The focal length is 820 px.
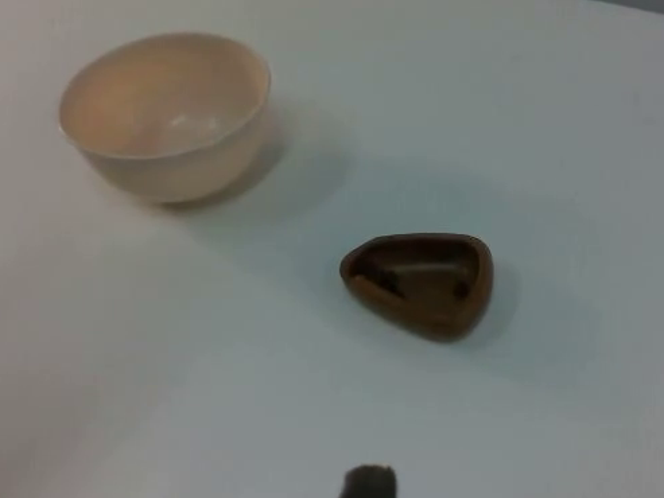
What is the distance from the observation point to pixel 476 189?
576 millimetres

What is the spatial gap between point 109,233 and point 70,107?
0.296ft

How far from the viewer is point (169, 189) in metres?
0.551

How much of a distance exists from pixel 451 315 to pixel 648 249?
0.146 m

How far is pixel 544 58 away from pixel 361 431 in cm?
38.1

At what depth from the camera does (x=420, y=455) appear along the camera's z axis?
0.431 meters

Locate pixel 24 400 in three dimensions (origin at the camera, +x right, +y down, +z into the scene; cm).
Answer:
(-17.9, 8.9, 48.5)

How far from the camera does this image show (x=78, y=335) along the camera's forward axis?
516 mm

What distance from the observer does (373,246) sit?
20.31 inches

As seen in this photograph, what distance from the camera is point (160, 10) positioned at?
2.600ft

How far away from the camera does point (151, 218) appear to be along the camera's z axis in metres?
0.587

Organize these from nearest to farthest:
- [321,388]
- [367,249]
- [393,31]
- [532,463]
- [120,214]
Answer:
[532,463] < [321,388] < [367,249] < [120,214] < [393,31]

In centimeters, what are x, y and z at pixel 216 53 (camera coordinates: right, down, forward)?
(-8.5, -14.4, 62.2)

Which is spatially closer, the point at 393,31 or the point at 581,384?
the point at 581,384

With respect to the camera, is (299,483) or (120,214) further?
(120,214)

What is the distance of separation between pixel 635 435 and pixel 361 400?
14.8 cm

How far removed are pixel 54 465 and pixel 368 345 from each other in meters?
0.187

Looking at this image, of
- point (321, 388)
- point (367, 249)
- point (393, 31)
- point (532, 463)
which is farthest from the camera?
point (393, 31)

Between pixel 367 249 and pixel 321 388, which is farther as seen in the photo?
pixel 367 249

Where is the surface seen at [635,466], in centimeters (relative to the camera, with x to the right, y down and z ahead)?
(15.5, 11.2, 41.3)

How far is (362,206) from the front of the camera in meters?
0.574

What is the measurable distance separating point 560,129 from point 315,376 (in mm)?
278

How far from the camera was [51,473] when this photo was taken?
448 millimetres
